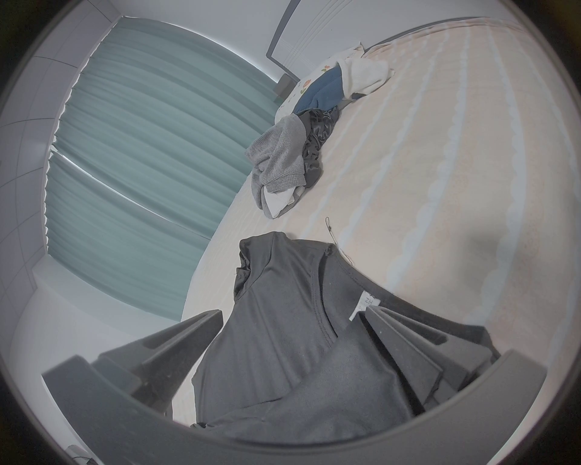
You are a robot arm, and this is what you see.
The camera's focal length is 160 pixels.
Q1. Distance of the spot at (310, 101) relative to the spot at (153, 301), in cm? Roughly is fine. Reply in plain English.
A1. My estimate is 260cm.

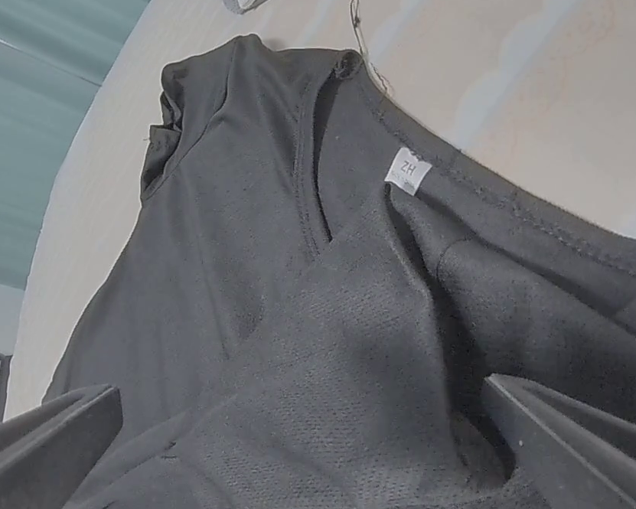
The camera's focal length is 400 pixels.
Q2. Distance of the spot at (278, 227) relative to the spot at (218, 285), in cm? Roughly is fine. Reply in plain English.
A2. My estimate is 5cm.

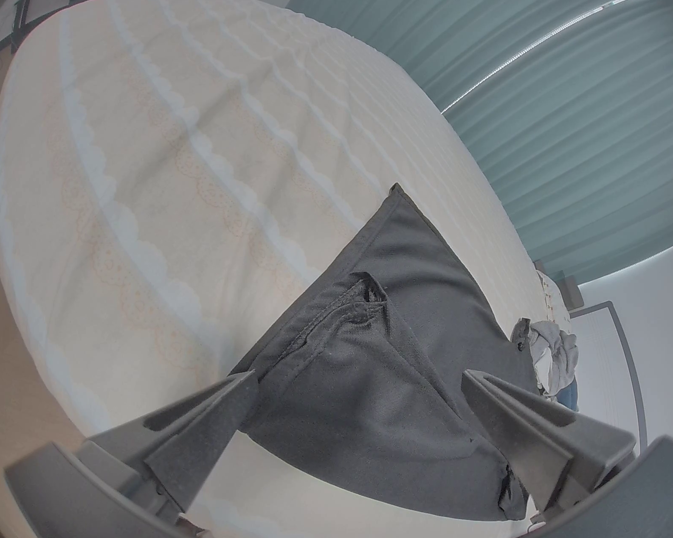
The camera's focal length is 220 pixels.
Q3. Distance of the spot at (441, 441) relative to the spot at (409, 396), in cm? Roughly is fine. Reply in plain English.
A3. My estimate is 7cm.

